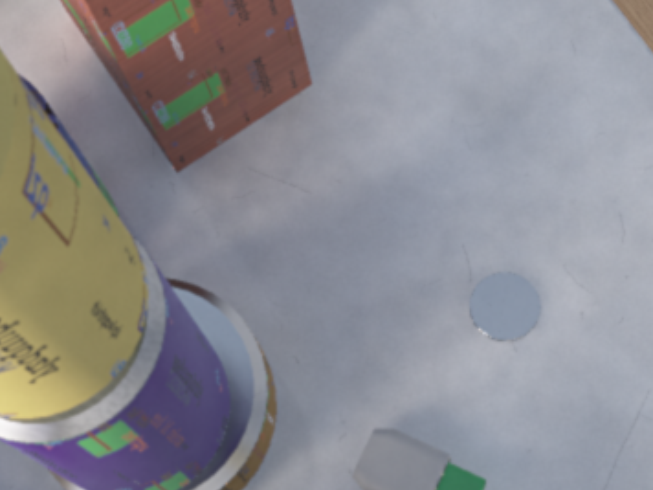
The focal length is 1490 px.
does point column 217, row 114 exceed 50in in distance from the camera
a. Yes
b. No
b
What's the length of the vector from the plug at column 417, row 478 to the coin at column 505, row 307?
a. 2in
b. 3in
b
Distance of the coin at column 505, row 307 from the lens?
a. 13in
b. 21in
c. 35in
b
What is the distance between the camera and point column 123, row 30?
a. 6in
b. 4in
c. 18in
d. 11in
c
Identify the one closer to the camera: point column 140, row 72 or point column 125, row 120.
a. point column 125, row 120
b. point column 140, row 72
b
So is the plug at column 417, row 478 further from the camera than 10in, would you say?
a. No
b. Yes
b
